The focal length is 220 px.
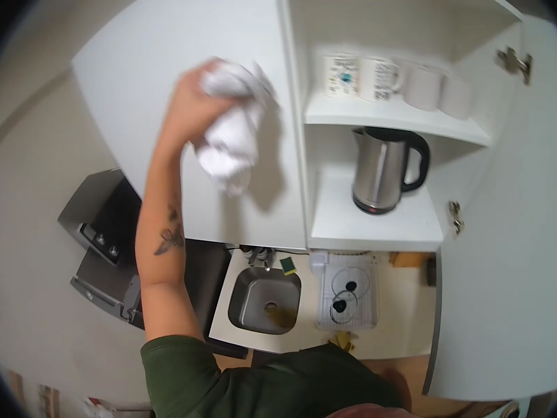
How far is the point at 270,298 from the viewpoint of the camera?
125.9cm

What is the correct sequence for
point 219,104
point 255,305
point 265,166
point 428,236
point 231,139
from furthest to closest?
point 255,305 → point 428,236 → point 265,166 → point 231,139 → point 219,104

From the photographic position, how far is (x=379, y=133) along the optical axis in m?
0.468

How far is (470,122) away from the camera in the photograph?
0.321 meters

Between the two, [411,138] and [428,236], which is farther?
[428,236]

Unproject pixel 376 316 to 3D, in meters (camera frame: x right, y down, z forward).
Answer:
(0.489, 0.536, 0.893)

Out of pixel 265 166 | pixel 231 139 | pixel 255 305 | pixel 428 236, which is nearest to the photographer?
pixel 231 139

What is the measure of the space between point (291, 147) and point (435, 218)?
52.5 cm

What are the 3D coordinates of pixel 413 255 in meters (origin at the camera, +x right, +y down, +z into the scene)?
(0.728, 0.247, 0.970)

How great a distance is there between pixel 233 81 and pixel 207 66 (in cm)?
3.9

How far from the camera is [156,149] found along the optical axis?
207mm

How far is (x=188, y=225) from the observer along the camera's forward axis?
2.105ft

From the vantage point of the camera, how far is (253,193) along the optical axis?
18.37 inches

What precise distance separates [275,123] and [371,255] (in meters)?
0.955

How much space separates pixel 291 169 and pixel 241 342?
954 millimetres

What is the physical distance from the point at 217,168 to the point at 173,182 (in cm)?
5.8

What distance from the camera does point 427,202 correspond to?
22.37 inches

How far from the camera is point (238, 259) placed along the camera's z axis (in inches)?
47.79

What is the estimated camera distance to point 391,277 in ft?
3.311

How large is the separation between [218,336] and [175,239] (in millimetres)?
956

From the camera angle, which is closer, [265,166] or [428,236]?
[265,166]

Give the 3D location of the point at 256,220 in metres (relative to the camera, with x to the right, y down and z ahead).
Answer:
(-0.057, 0.028, 0.543)
